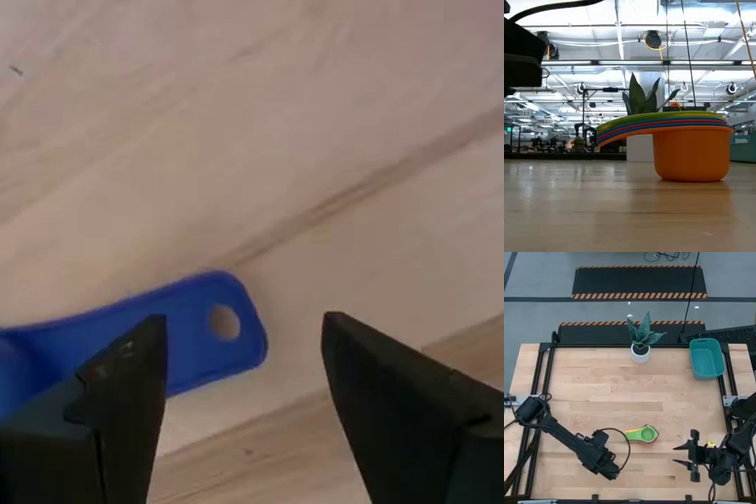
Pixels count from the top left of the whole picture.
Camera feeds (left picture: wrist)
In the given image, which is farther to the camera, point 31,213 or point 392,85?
point 31,213

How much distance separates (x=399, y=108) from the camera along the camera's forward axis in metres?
0.119

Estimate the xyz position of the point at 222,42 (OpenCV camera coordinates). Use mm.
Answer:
(-8, -58, 125)

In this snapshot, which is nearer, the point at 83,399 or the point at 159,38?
the point at 83,399

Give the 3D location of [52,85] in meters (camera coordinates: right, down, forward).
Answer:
(-0.062, -0.052, 0.135)

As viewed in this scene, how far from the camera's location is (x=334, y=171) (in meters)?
0.124

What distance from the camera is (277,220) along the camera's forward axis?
5.02 inches

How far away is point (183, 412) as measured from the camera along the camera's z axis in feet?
0.455

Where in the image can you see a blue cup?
(87,356)

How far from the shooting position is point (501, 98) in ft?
0.378

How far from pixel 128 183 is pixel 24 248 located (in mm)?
44

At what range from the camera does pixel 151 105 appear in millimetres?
130

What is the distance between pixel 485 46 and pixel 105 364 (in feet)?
0.369

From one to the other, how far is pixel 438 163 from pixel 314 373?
0.064 metres

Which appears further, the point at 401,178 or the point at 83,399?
the point at 401,178

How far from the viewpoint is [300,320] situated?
129 mm

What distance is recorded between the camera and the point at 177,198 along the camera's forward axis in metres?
0.132

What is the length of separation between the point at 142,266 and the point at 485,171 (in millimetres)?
95
